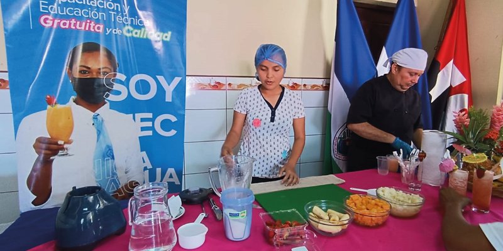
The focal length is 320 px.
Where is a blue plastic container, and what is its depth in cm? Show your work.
Location: (237, 212)
Edges: (237, 187), (237, 240)
Apparent span = 240 − 187 = 53 px
True span ≈ 16.9 cm
Depth = focal length × true span ÷ apparent span = 320 × 16.9 ÷ 53 = 102.0 cm
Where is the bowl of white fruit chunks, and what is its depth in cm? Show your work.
Location: (328, 217)
Edges: (304, 209), (350, 223)
Apparent span = √((350 − 304)² + (223 − 209)²) = 48 px
True span ≈ 16.3 cm
Depth = focal length × true span ÷ apparent span = 320 × 16.3 ÷ 48 = 108.7 cm
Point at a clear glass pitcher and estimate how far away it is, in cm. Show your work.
Location: (232, 172)
Edges: (209, 181), (254, 160)
Apparent span = √((254 − 209)² + (181 − 160)²) = 50 px
True span ≈ 20.0 cm
Depth = focal length × true span ÷ apparent span = 320 × 20.0 ÷ 50 = 128.0 cm
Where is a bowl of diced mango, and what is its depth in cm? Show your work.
Location: (368, 209)
Edges: (344, 201), (388, 216)
Apparent span = √((388 − 344)² + (216 − 201)²) = 46 px
True span ≈ 16.4 cm
Depth = focal length × true span ÷ apparent span = 320 × 16.4 ÷ 46 = 114.1 cm
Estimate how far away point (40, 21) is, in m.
1.791
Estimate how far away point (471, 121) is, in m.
1.406
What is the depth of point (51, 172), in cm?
191.7
